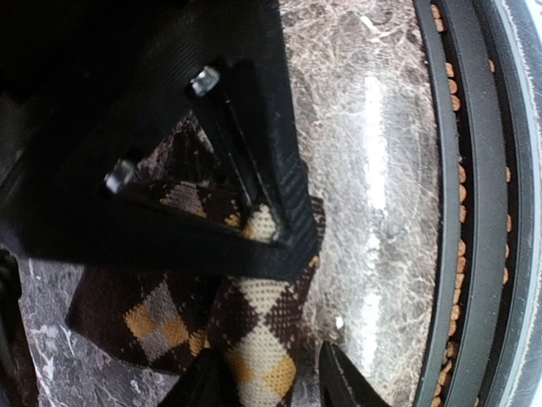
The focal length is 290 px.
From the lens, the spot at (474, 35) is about 10.5 centimeters away.
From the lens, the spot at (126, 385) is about 11.8 centimeters away.
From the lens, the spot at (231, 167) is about 7.4 centimeters away.
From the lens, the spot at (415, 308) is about 10.7 centimeters away.
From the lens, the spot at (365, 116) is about 11.1 centimeters away.
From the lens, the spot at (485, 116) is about 10.5 centimeters away.
